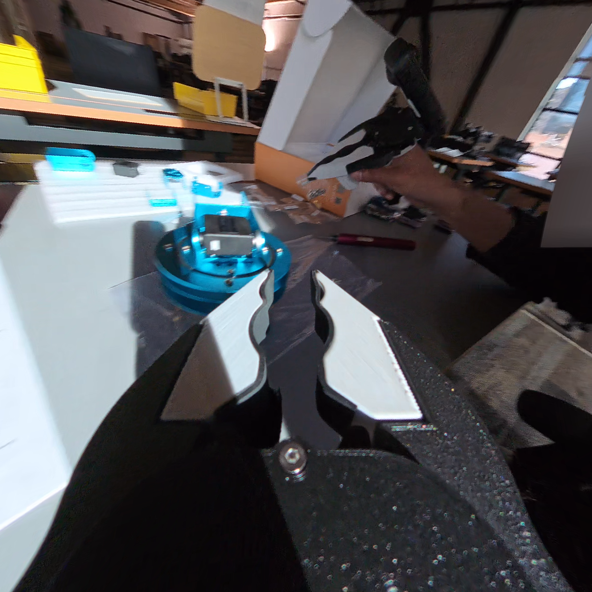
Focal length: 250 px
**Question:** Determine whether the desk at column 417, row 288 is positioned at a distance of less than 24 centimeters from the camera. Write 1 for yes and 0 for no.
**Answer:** 0

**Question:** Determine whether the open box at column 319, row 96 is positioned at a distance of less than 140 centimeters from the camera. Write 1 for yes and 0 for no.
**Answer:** 1

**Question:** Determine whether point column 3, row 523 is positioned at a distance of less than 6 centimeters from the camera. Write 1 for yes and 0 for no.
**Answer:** 0

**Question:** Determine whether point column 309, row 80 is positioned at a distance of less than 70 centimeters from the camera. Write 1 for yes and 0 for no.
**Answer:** 1

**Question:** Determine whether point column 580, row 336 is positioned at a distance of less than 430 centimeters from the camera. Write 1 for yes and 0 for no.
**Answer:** 1

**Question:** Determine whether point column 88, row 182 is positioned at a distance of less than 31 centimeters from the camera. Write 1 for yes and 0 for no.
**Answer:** 0

